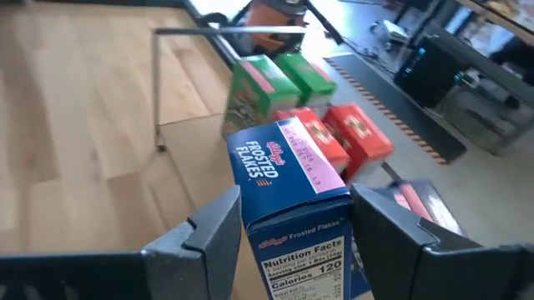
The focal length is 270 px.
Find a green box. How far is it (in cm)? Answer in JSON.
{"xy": [318, 87], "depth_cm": 31.4}
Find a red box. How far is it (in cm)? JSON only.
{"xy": [365, 144], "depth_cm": 26.8}
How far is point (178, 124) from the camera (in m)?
0.377
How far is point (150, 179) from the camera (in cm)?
36.1
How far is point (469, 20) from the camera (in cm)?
278.5
